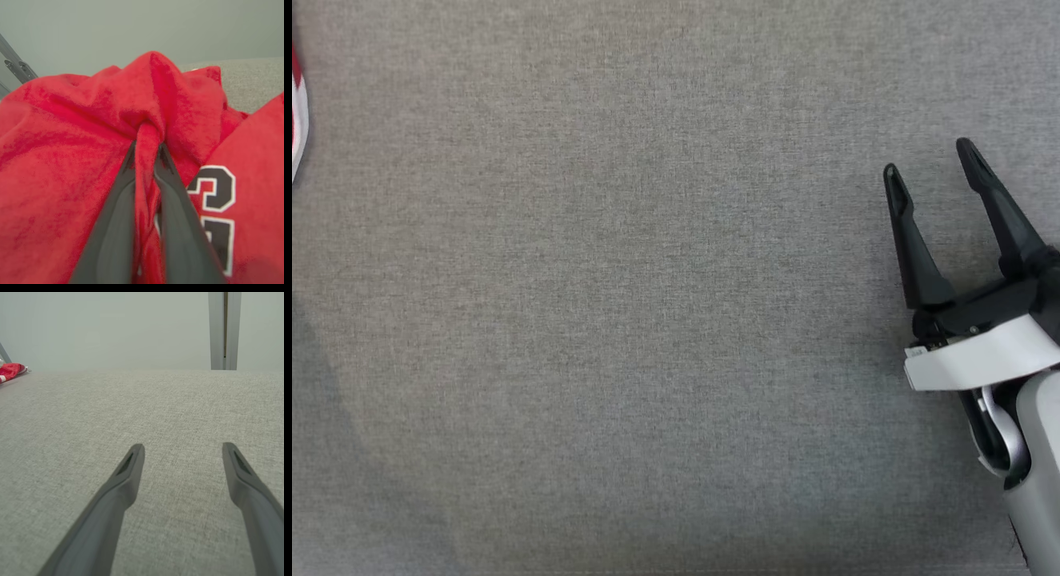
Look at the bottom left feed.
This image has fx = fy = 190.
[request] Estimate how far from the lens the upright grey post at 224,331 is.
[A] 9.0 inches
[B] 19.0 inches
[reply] B
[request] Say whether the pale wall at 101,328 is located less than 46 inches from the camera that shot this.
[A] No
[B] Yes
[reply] B
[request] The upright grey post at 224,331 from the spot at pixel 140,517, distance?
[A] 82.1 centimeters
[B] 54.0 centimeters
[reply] B
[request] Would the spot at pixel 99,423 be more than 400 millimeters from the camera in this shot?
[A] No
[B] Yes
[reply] A
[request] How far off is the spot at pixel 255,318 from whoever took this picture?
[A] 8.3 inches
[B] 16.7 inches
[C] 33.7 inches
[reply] B
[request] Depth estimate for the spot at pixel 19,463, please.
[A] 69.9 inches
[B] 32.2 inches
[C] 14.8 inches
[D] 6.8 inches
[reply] D
